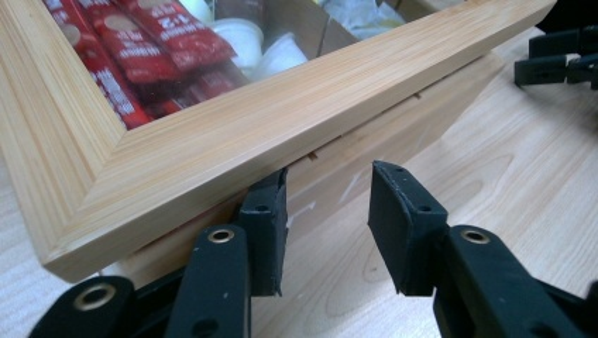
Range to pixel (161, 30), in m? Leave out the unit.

0.132

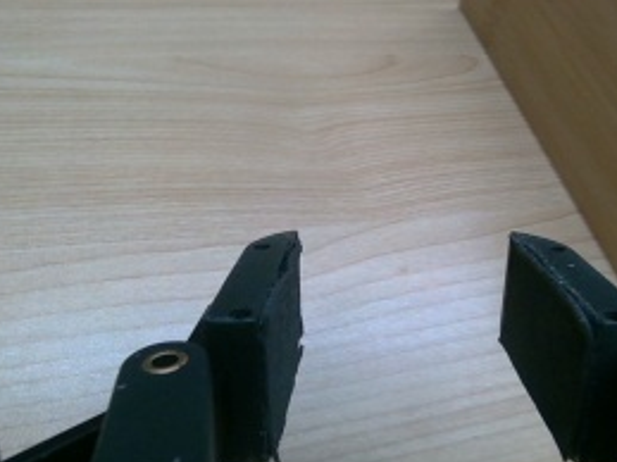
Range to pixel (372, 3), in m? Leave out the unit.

0.268

